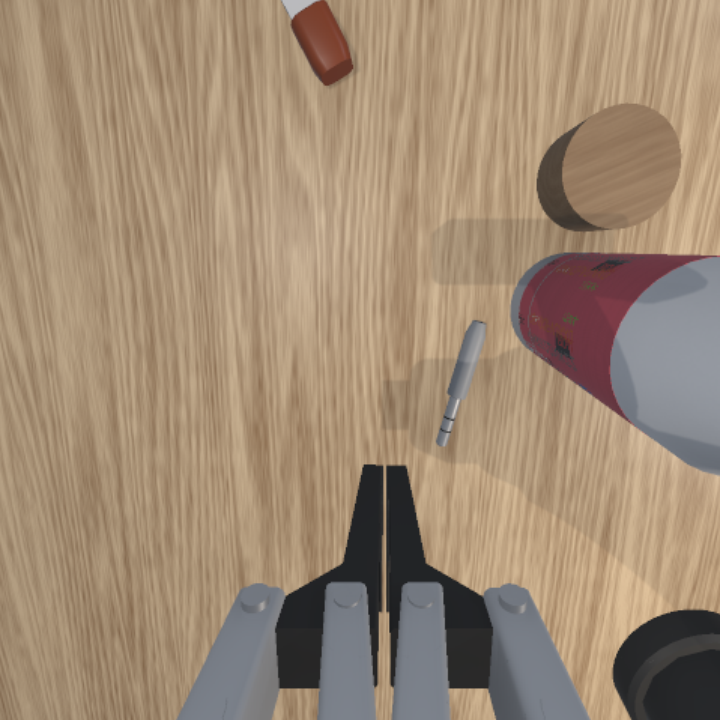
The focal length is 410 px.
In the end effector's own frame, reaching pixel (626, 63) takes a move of 11cm right, 15cm up and 11cm forward.
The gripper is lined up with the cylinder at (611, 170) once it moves 10cm right and 10cm up.
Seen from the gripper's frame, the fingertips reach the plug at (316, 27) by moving 3cm left, 16cm up and 10cm forward.
